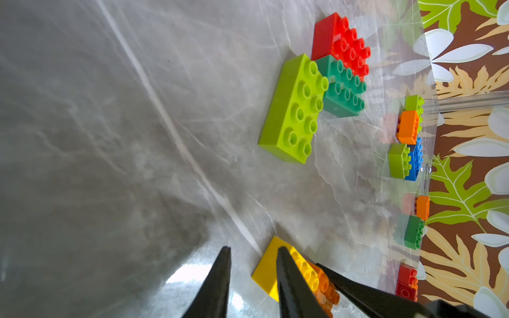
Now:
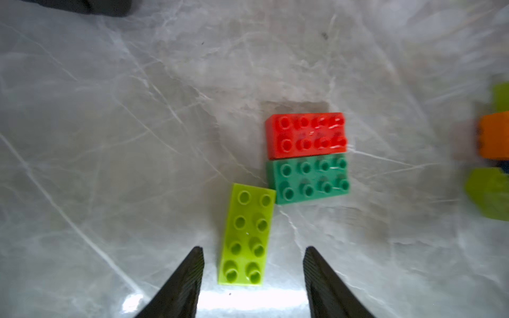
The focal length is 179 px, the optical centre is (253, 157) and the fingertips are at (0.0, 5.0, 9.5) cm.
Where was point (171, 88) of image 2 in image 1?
out of view
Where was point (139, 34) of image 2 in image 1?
out of view
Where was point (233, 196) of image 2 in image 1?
[303, 62]
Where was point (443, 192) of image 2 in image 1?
[381, 152]
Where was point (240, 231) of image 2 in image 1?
[305, 100]
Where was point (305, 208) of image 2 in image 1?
[324, 122]
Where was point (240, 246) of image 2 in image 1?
[303, 115]
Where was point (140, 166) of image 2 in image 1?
out of view
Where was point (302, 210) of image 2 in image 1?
[322, 123]
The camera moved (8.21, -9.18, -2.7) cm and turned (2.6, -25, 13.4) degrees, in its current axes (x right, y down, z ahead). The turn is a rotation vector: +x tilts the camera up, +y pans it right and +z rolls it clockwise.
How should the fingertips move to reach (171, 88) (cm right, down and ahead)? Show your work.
Match in image 1: out of view, so can't triangulate
Estimated depth ~ 13.8 cm
Right of the camera ~ -6.3 cm
Down from the camera ~ -5.0 cm
Offset = (right, down, depth) - fingertips = (-6.3, -5.0, 13.8) - (0.0, 5.0, 9.5) = (-6.3, -10.0, 4.3) cm
Would the fingertips close on that exact spot? no
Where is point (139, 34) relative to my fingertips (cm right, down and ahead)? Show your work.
Match in image 1: out of view, so can't triangulate
Estimated depth ~ 13.5 cm
Right of the camera ~ -8.6 cm
Down from the camera ~ -8.7 cm
Offset = (right, down, depth) - fingertips = (-8.6, -8.7, 13.5) - (0.0, 5.0, 9.5) = (-8.6, -13.7, 4.0) cm
Would the fingertips close on that exact spot? no
